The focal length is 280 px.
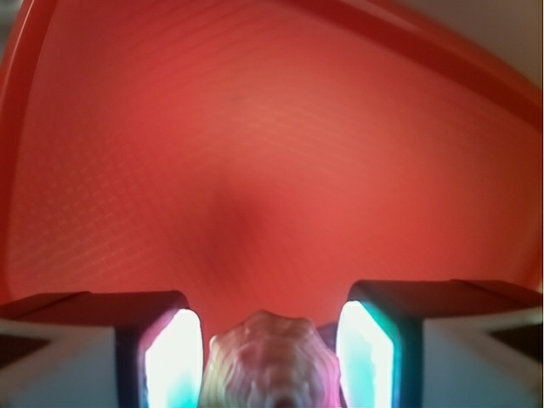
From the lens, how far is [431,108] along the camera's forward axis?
7.75 inches

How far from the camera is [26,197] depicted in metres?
0.19

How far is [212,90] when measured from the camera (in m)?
0.18

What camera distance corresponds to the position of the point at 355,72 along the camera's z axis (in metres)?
0.19

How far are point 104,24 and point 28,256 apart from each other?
0.18 metres

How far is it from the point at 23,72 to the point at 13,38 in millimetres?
26

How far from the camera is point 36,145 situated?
18.3cm

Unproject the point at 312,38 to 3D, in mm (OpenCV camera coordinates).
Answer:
(36, -113, 181)

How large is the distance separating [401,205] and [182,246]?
6.65 inches

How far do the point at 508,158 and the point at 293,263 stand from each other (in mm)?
194

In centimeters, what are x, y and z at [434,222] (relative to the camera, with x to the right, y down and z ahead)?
(14.0, 1.1, 21.7)

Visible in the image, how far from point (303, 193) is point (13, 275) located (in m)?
0.23

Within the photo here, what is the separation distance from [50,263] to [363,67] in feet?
0.88

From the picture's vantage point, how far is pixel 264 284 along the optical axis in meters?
0.22

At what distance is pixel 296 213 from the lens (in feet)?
0.68

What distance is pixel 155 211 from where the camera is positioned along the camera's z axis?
199 millimetres

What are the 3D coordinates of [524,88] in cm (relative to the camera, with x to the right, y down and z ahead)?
(20.9, -9.4, 19.4)

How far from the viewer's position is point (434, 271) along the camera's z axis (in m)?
0.23
